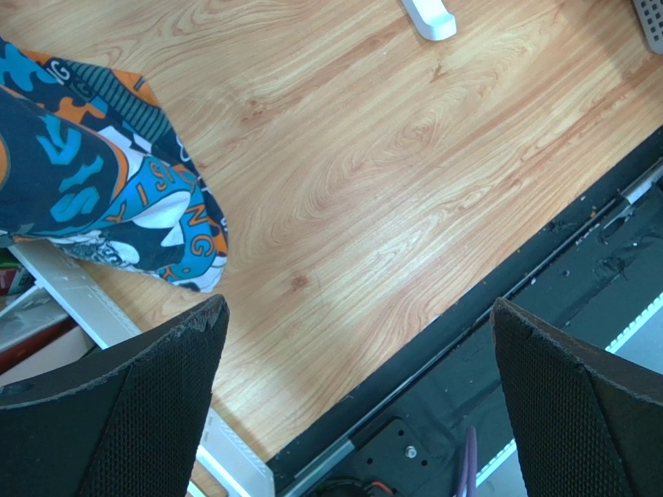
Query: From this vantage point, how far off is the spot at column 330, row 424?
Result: 17.4 inches, roughly.
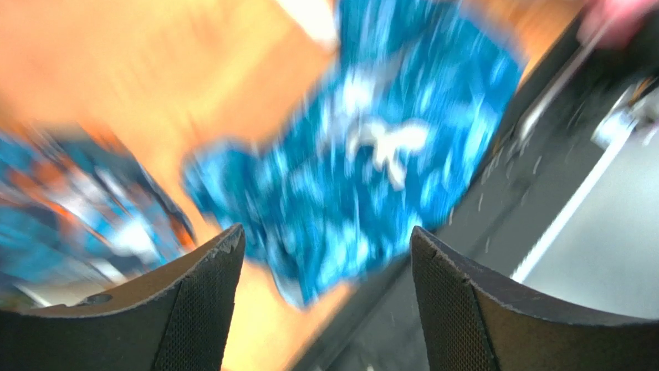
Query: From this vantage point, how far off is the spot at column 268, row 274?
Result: 17.7 inches, roughly.
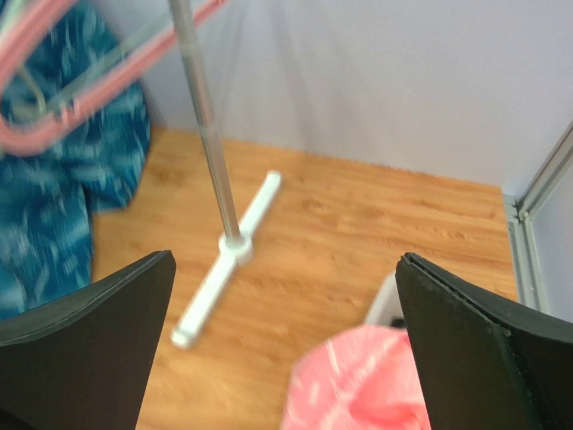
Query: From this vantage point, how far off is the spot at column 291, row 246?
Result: 26.7 inches, roughly.
